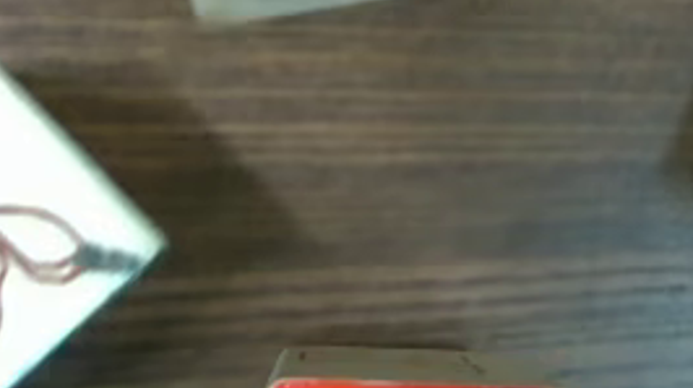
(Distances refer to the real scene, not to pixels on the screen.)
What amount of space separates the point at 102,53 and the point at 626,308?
0.253 ft

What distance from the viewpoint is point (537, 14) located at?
0.382 ft

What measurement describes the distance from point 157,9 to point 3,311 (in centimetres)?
4.7

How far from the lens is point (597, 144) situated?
117 millimetres

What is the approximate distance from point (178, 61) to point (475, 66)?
0.129 feet

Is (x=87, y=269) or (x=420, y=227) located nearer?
(x=87, y=269)

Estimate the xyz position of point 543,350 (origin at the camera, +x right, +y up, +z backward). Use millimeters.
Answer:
(27, -21, -114)

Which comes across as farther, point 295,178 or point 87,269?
point 295,178

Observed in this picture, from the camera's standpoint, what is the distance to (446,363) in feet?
0.316

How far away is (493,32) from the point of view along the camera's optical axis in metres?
0.115

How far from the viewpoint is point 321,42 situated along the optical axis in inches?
4.36

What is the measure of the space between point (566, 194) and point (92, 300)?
67 millimetres

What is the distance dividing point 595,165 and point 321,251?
0.133ft

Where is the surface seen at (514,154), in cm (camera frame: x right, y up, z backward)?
(2.3, 0.5, -11.5)

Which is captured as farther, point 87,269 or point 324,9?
point 324,9

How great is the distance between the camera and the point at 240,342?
0.107 metres

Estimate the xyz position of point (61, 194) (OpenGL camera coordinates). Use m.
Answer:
(-0.024, 0.000, -0.075)

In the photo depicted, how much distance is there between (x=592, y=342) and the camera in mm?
115

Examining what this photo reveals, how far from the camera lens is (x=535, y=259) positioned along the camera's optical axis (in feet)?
0.375

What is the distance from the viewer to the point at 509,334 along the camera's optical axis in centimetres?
11.3
